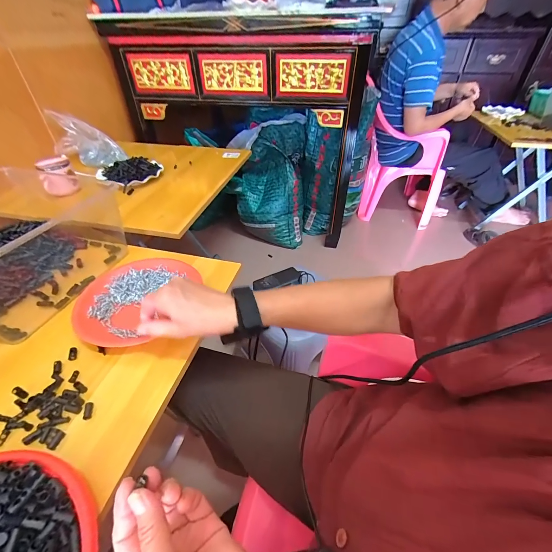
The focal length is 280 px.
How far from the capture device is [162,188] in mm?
1322

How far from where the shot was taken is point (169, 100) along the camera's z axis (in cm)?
112.3

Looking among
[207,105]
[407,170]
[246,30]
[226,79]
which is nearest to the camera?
[246,30]

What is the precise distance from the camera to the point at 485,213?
1.586 m

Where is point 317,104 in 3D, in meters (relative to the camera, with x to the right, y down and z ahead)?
(0.154, -0.637, 1.040)

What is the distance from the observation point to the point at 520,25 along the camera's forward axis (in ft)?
4.492

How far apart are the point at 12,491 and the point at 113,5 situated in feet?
4.305

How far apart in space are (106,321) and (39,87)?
114.1 cm

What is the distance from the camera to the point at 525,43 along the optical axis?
145.6 centimetres

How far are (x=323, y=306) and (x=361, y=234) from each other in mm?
1286

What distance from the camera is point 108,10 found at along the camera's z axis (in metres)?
0.946

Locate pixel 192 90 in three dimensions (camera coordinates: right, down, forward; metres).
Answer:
(-0.317, -0.706, 1.069)

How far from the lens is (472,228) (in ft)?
5.118

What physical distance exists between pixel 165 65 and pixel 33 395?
1149 millimetres

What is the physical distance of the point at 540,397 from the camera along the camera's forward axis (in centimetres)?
20.0

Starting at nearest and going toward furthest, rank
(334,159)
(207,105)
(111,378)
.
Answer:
(111,378) → (207,105) → (334,159)

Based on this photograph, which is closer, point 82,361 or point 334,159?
point 82,361

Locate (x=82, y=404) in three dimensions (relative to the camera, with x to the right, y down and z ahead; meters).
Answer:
(-0.242, 0.160, 0.350)

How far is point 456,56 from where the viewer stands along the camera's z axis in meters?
1.582

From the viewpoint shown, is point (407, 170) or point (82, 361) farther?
point (407, 170)

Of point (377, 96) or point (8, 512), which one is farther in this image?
point (377, 96)

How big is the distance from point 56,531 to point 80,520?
0.78 inches

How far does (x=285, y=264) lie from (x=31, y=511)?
1281 millimetres
